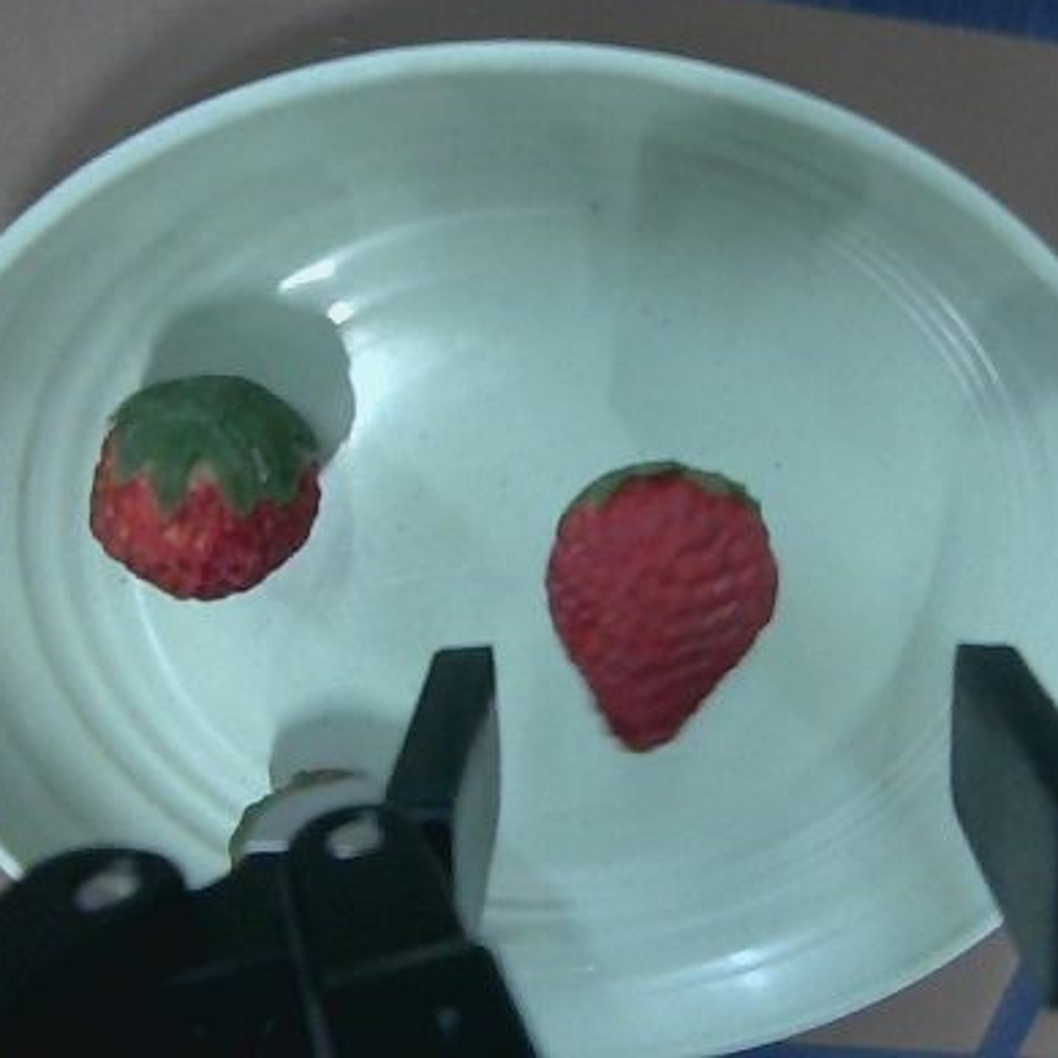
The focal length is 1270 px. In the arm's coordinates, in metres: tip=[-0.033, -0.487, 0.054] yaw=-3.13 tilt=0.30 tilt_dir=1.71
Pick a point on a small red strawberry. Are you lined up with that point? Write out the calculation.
Small red strawberry: pixel (659, 561)
Going straight down, the gripper lands at: (709, 555)
Error right in the picture ≈ -0.007 m
Error up in the picture ≈ 0.000 m
Picture right, in the arm's axes = (cos(yaw), sin(yaw)) = (cos(-3.13), sin(-3.13)) = (-1.000, -0.012)
Picture up, in the arm's axes = (-sin(yaw), cos(yaw)) = (0.012, -1.000)
Move = error right * picture right + error up * picture up = -0.007 * (-1.000, -0.012) + 0.000 * (0.012, -1.000) = (0.007, 0.000) m
New position = tip + move = (-0.033, -0.487) + (0.007, 0.000) = (-0.026, -0.487) m
Distance to move = sqrt(0.007^2 + 0.000^2) = 0.007 m
Lined up (within 0.02 m)? 0.007 < 0.02, so yes
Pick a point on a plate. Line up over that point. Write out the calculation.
Plate: pixel (526, 267)
Going straight down, the gripper lands at: (709, 555)
Error right in the picture ≈ -0.025 m
Error up in the picture ≈ 0.041 m
Picture right, in the arm's axes = (cos(yaw), sin(yaw)) = (cos(-3.13), sin(-3.13)) = (-1.000, -0.012)
Picture up, in the arm's axes = (-sin(yaw), cos(yaw)) = (0.012, -1.000)
Move = error right * picture right + error up * picture up = -0.025 * (-1.000, -0.012) + 0.041 * (0.012, -1.000) = (0.025, -0.041) m
New position = tip + move = (-0.033, -0.487) + (0.025, -0.041) = (-0.008, -0.528) m
Distance to move = sqrt(0.025^2 + (-0.041)^2) = 0.048 m
Lined up to begin with (within 0.02 m)? 0.048 >= 0.02, so no
